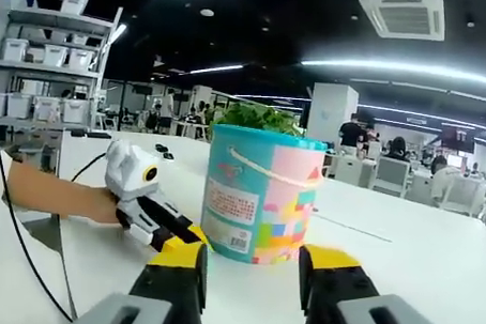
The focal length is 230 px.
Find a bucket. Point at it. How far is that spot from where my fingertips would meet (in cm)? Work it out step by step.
Where the fingertips would meet: at (262, 236), depth ≈ 12.8 cm
Bucket: at (263, 179), depth ≈ 30.4 cm
Forward = object depth - fingertip depth = 30.4 - 12.8 = 17.6 cm
Right of the fingertips ≈ 1.6 cm
Down from the fingertips ≈ -0.9 cm
Total distance = √(forward² + right² + down²) = √(17.6² + 1.6² + (-0.9)²) = 17.7 cm
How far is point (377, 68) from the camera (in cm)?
389.7
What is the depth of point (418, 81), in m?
3.755
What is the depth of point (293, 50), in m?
4.137
